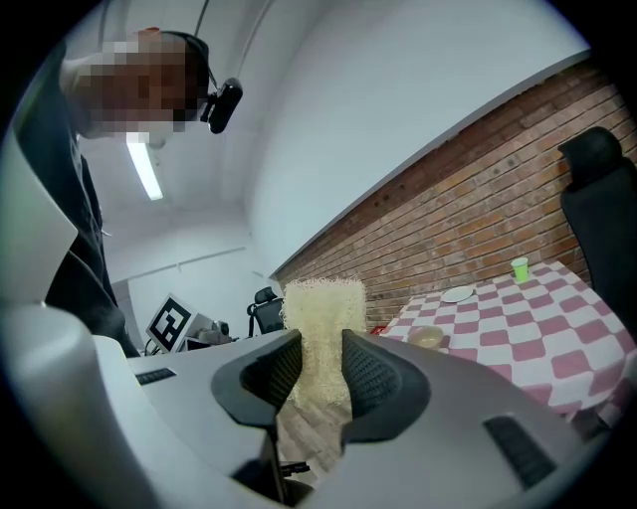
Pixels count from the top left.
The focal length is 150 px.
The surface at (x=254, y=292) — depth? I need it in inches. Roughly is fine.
105 in
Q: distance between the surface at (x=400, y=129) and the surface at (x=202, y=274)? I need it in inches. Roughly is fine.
128 in
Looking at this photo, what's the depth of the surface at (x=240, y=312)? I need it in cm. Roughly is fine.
245 cm
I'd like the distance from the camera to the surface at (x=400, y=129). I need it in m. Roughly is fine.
0.57 m
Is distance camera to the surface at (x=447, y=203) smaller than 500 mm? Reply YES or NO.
NO
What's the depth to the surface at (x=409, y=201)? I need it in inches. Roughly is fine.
31 in
